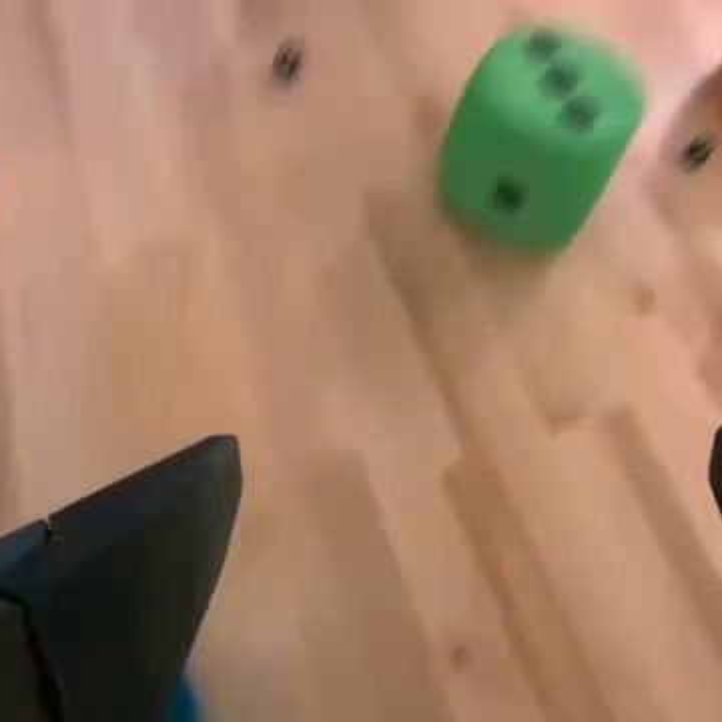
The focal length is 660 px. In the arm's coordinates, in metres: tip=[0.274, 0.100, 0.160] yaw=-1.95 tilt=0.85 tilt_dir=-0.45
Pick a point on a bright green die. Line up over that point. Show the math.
Bright green die: at (546, 119)
Spot straight below the gripper: (418, 605)
Gap right in the image ≈ 0.048 m
Gap up in the image ≈ 0.193 m
Image right, in the arm's axes = (cos(yaw), sin(yaw)) = (cos(-1.95), sin(-1.95)) = (-0.370, -0.929)
Image up, in the arm's axes = (-sin(yaw), cos(yaw)) = (0.929, -0.370)
Move = gap right × image right + gap up × image up = 0.048 × (-0.370, -0.929) + 0.193 × (0.929, -0.370) = (0.162, -0.116) m
Target = tip + move = (0.274, 0.100) + (0.162, -0.116) = (0.436, -0.016) m
Distance to move = √(0.162² + (-0.116)²) = 0.199 m
Lined up to begin with (within 0.02 m)? 0.199 ≥ 0.02, so no
